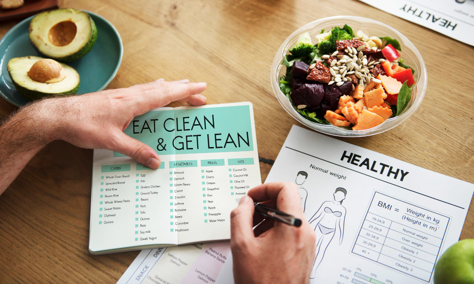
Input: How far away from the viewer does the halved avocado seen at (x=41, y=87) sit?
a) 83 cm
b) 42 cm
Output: b
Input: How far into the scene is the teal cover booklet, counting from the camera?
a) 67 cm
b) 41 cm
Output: b
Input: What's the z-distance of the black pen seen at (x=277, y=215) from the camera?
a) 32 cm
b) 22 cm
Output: a
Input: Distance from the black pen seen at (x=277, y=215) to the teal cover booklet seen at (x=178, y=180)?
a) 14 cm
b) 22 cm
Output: a
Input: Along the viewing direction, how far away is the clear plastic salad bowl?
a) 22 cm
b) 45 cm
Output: b
